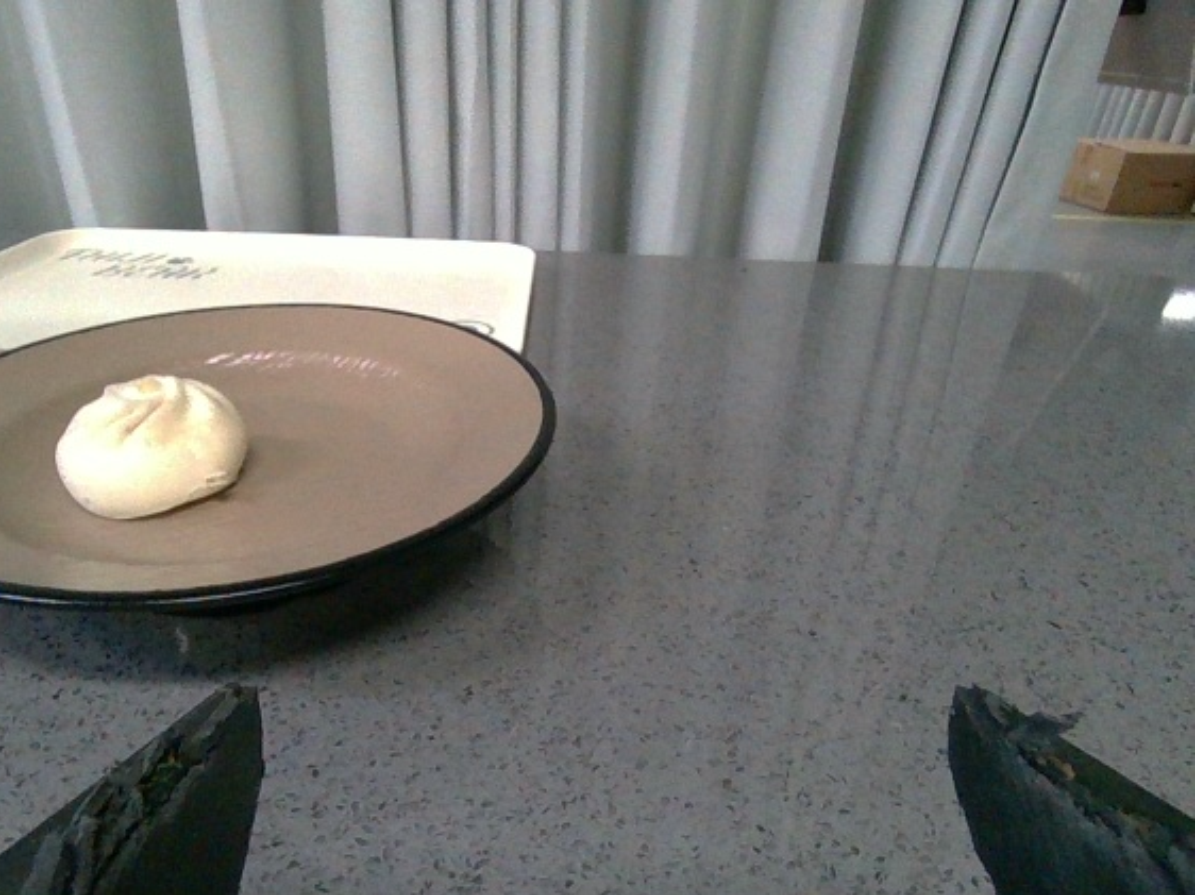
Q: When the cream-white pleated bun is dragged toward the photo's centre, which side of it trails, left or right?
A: Left.
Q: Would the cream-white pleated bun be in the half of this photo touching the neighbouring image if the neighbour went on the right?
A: No.
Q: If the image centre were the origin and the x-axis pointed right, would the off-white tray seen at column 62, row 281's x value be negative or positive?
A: Negative.
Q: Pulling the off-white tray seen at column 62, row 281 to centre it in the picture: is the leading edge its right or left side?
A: Right.
